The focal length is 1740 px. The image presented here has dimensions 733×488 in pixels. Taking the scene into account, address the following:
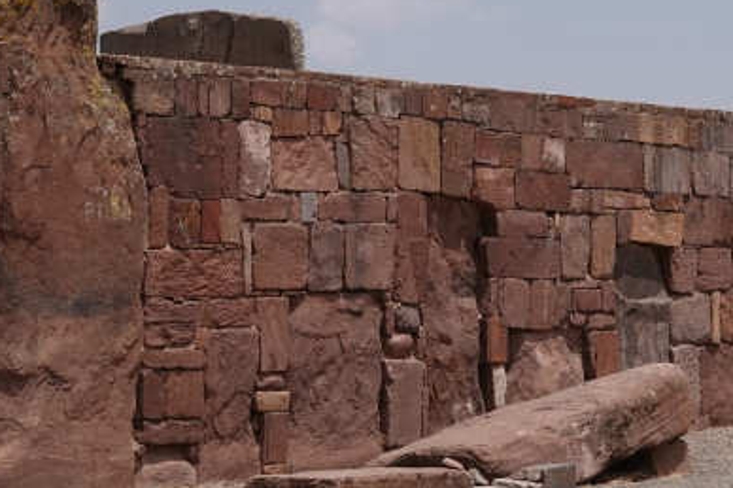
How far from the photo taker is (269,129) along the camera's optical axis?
37.0 ft

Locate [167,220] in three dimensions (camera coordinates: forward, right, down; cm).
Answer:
(1086, -123, -15)

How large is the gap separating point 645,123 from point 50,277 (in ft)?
17.2

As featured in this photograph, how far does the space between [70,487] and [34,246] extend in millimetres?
1445

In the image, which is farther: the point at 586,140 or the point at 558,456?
the point at 586,140

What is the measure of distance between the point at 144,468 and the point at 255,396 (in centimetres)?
88

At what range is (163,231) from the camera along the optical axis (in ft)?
35.6

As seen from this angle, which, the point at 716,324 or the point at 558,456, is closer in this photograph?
the point at 558,456

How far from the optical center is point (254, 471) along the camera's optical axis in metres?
11.3

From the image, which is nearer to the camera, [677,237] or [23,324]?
[23,324]

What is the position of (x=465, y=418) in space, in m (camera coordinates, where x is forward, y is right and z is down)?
(12.44, 0.71, 1.25)

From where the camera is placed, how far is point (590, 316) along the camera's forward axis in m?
13.2

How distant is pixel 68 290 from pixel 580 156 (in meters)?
4.39

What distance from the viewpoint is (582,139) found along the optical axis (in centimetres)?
1313

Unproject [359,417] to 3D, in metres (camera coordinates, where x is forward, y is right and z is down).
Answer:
(11.76, -0.04, 1.16)

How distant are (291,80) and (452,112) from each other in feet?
4.59

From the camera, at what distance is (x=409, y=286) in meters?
12.0

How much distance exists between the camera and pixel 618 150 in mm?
13355

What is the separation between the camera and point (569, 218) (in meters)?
13.0

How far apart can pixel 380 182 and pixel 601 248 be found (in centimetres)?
224

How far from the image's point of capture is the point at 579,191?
13.1m
